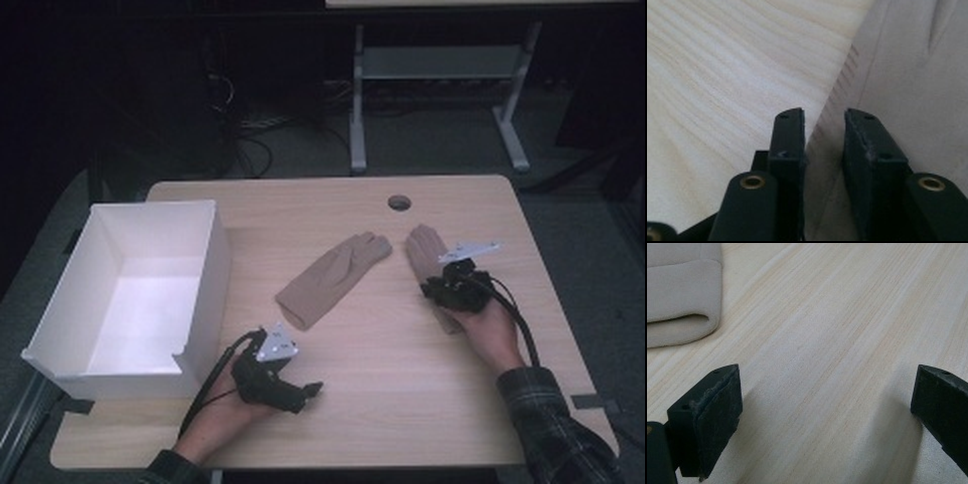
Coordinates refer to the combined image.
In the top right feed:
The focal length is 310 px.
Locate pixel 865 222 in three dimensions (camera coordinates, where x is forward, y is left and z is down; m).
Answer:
(0.074, -0.014, 0.024)

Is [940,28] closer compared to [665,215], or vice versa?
[665,215]

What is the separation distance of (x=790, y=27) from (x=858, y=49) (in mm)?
38

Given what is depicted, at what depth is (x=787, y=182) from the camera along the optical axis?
72 millimetres

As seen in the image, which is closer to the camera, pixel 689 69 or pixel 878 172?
pixel 878 172

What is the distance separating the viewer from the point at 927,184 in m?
0.068

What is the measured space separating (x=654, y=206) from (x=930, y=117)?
0.101 metres

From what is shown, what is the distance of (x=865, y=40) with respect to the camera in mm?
130

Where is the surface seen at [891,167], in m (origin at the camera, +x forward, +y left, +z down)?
(0.070, -0.019, 0.010)

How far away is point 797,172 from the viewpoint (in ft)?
0.233

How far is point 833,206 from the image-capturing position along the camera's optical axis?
9.0cm

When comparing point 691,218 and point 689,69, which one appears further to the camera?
point 689,69

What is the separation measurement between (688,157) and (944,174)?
0.090 metres

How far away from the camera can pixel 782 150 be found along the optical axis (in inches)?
2.89

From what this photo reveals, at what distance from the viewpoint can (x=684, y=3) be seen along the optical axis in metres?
0.149

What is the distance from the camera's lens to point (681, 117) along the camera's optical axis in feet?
0.402

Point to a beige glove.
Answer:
(960, 75)
